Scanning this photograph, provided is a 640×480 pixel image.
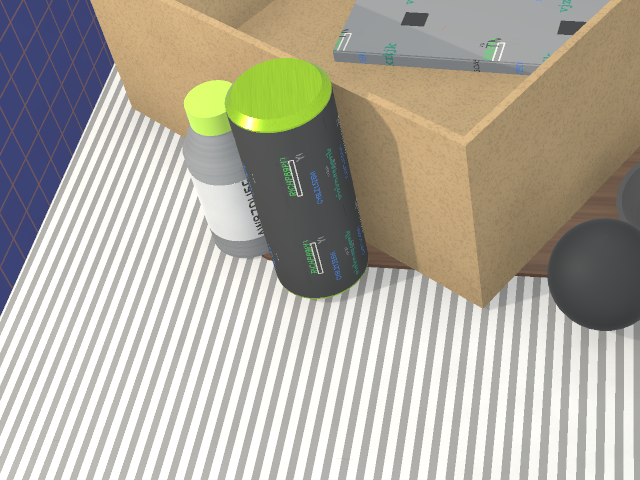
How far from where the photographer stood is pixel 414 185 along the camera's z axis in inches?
22.52

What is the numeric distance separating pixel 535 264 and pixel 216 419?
0.629ft

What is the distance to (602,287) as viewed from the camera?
0.543m

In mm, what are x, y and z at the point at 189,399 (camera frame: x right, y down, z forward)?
(-69, 85, 602)

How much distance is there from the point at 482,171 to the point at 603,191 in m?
0.136

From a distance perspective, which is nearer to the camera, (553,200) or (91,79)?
(553,200)

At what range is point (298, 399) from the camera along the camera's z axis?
590 millimetres

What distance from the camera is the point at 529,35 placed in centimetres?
73.1

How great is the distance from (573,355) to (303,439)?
144mm

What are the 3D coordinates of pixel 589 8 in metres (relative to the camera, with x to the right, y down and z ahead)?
(0.176, -0.151, 0.738)

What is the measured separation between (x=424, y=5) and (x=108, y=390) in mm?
343

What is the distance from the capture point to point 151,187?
71.8 centimetres

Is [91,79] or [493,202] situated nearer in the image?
[493,202]

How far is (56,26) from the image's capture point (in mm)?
1253

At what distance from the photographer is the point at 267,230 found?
598 millimetres

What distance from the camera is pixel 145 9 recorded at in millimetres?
659

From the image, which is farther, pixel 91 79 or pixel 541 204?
pixel 91 79

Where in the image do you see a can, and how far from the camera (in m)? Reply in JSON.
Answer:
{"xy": [299, 175], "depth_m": 0.554}
